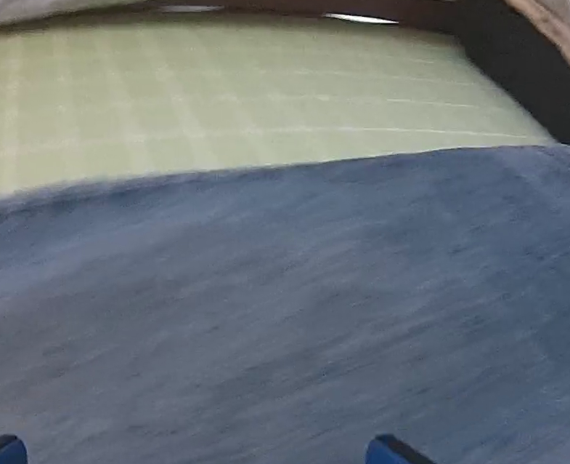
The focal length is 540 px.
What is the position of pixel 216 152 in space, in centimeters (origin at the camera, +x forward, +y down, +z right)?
(33.8, -5.1, -4.3)

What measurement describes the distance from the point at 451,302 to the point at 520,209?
10.6 centimetres

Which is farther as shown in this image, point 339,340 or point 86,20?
point 86,20

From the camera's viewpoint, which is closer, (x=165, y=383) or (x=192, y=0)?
(x=165, y=383)

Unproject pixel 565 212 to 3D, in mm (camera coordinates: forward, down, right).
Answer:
(308, -17, 178)

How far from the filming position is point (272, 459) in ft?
0.552

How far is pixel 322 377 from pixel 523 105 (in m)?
0.445

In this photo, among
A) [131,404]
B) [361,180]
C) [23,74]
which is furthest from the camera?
[23,74]

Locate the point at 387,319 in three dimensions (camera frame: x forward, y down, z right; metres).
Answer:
(0.220, 0.035, 0.043)

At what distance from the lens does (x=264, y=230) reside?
250mm

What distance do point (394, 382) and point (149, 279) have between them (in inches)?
4.16

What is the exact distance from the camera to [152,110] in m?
0.367

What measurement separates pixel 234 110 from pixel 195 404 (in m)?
0.255

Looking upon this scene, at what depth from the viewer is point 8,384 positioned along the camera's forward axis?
0.171 metres

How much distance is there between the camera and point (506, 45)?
20.66 inches

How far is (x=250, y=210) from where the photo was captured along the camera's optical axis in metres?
0.259

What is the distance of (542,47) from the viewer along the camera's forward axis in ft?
1.605

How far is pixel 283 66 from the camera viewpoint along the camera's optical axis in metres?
0.464

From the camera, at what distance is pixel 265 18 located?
55.7cm

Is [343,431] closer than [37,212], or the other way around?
[343,431]

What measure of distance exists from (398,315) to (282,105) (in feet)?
0.752

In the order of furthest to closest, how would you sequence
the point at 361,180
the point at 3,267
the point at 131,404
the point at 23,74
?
the point at 23,74 → the point at 361,180 → the point at 3,267 → the point at 131,404

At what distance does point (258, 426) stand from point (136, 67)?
13.16 inches
